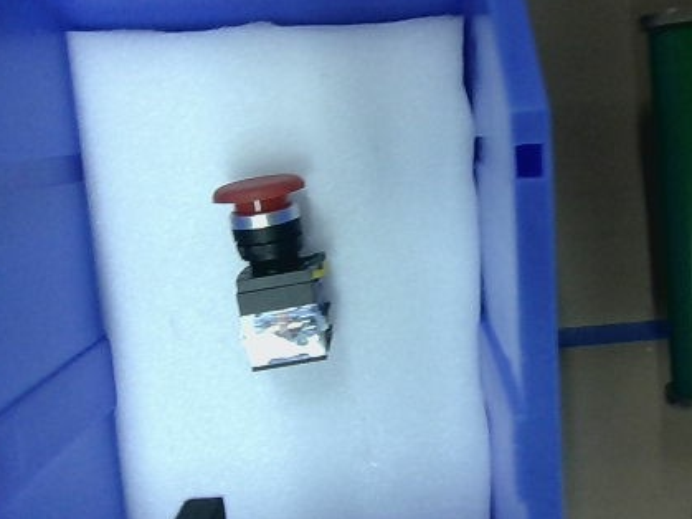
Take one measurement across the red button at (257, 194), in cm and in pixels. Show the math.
Real span ≈ 3.4 cm
Endpoints: (213, 201), (299, 189)
Span in the image = √((299 − 213)² + (201 − 189)²) = 87 px
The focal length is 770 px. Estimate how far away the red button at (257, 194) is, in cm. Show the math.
Distance from the camera = focal length × real span / span in the image = 770 × 3.4 / 87 = 30.1 cm
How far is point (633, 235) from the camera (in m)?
0.37
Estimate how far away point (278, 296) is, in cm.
31.4
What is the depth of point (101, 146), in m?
0.33
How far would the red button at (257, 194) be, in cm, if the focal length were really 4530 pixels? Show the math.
Distance from the camera = focal length × real span / span in the image = 4530 × 3.4 / 87 = 177.0 cm
